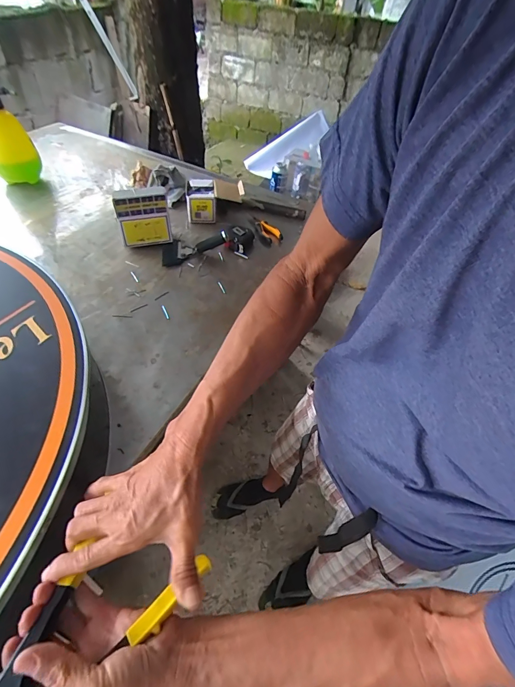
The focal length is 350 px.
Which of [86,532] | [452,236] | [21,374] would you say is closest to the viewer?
[452,236]

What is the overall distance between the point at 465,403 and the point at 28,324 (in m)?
0.567

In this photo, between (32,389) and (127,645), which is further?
(32,389)

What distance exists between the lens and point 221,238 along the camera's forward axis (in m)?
0.944

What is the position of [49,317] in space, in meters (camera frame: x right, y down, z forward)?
(-0.319, -0.039, 0.542)

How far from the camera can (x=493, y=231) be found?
0.193m

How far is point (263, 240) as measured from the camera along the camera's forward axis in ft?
3.369

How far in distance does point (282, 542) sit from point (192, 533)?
1.014 meters

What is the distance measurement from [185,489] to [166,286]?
2.036 feet

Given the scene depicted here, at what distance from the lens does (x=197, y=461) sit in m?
0.334

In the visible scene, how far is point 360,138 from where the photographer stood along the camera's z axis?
274mm

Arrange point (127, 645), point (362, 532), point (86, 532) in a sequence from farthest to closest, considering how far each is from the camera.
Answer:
1. point (362, 532)
2. point (86, 532)
3. point (127, 645)

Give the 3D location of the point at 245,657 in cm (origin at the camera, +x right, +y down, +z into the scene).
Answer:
(-1.0, 26.6, 29.9)

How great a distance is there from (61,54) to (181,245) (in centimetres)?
187.8

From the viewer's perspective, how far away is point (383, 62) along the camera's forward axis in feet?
0.789

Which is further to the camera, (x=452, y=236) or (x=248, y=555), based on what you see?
(x=248, y=555)

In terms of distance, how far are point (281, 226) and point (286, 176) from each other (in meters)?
0.510

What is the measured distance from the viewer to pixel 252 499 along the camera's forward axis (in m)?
1.230

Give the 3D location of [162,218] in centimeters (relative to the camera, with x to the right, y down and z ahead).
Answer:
(-24.6, -32.2, 91.1)

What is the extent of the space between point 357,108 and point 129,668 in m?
0.477

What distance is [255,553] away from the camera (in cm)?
116.1

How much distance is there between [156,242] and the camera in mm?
947

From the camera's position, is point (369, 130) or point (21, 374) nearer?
point (369, 130)
